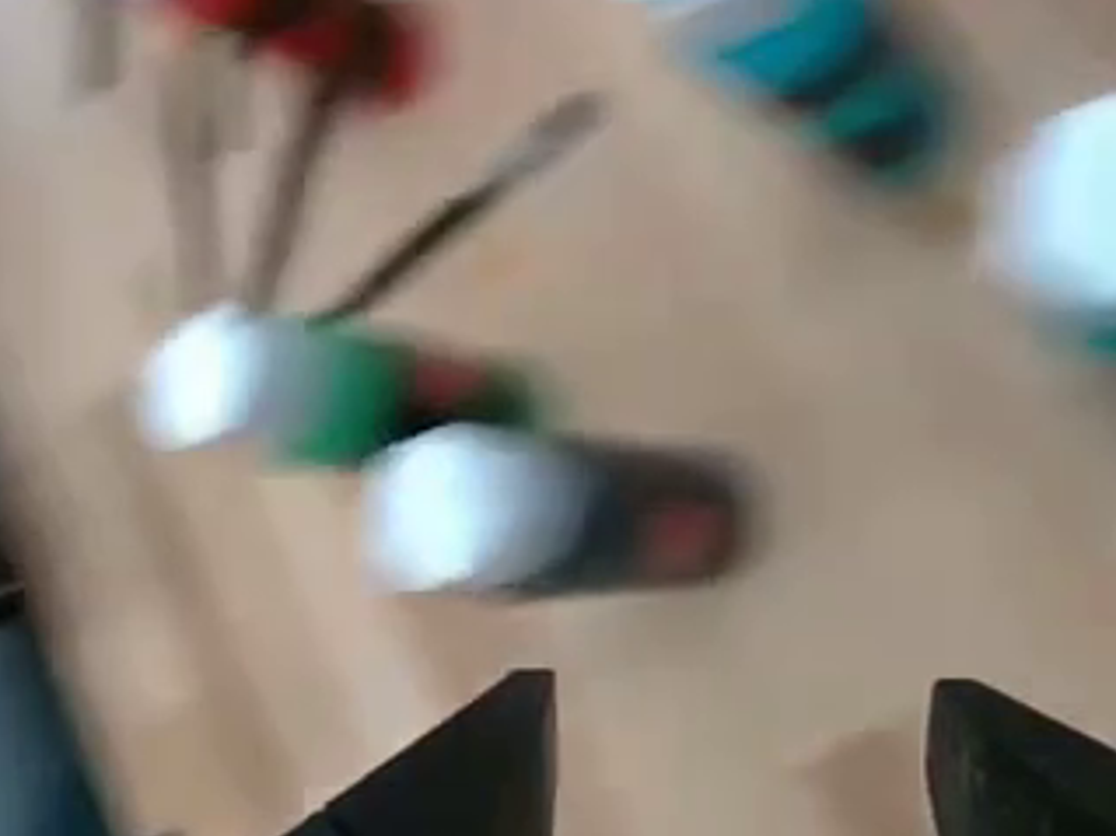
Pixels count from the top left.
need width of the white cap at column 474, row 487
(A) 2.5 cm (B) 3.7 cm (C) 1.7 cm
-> (B) 3.7 cm
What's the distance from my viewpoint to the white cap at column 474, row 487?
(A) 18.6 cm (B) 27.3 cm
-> (A) 18.6 cm
